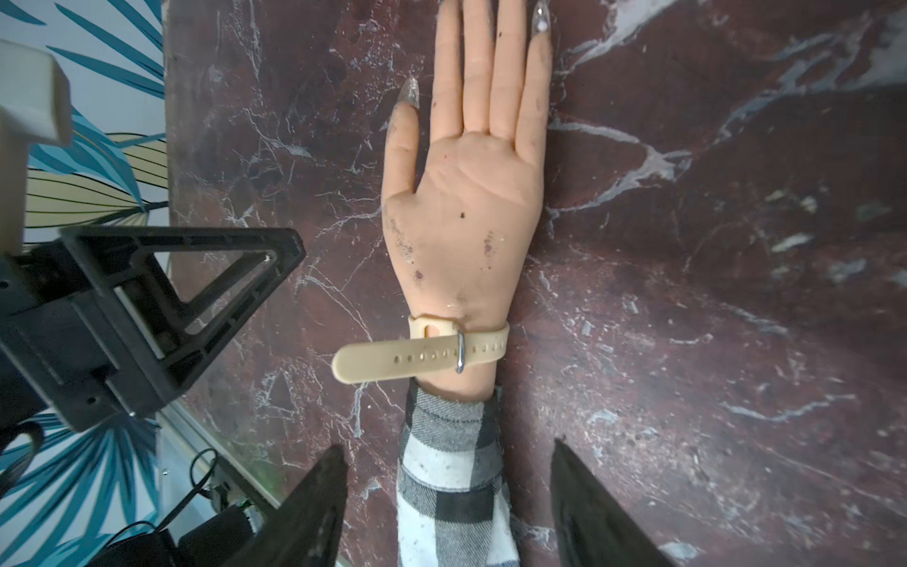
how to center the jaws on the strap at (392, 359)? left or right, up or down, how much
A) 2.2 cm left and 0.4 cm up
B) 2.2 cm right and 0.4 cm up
A
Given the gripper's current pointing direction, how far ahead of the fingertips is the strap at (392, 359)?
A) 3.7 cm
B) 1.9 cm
A
